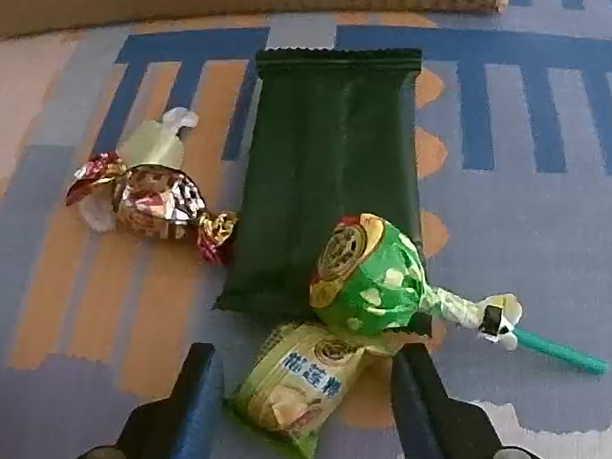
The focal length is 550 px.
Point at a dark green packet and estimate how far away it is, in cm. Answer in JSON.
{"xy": [331, 143], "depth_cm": 15.1}
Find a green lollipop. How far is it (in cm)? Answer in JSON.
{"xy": [370, 283], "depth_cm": 11.0}
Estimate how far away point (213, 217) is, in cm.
14.6
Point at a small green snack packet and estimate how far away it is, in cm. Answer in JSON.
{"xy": [306, 367], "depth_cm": 11.4}
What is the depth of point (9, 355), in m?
0.142
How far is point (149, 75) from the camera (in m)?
0.193
